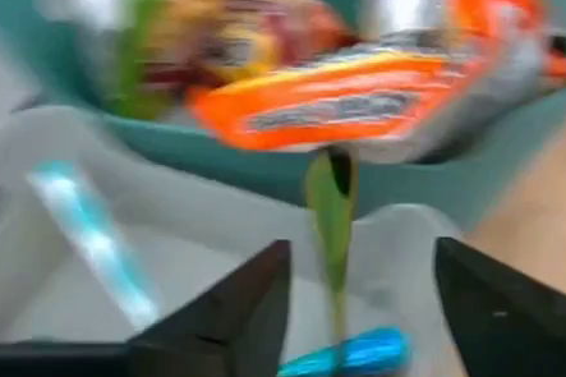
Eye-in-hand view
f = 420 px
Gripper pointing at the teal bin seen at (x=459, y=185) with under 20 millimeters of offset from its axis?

no

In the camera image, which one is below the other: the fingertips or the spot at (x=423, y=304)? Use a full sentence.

In the camera image, the spot at (x=423, y=304) is below the fingertips.

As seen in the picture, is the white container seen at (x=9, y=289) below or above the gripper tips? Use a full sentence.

The white container seen at (x=9, y=289) appears below the gripper tips in the picture.

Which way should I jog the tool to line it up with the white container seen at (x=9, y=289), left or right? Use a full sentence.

Measured against the claw, the white container seen at (x=9, y=289) lies left.

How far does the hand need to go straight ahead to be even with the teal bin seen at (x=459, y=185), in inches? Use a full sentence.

The teal bin seen at (x=459, y=185) lies ahead of the gripper tips, along the gripper axis, by 2.6 inches.

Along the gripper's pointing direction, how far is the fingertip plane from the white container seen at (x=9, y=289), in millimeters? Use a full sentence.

The fingertips would come level with the white container seen at (x=9, y=289) after a forward move of 70 millimeters.

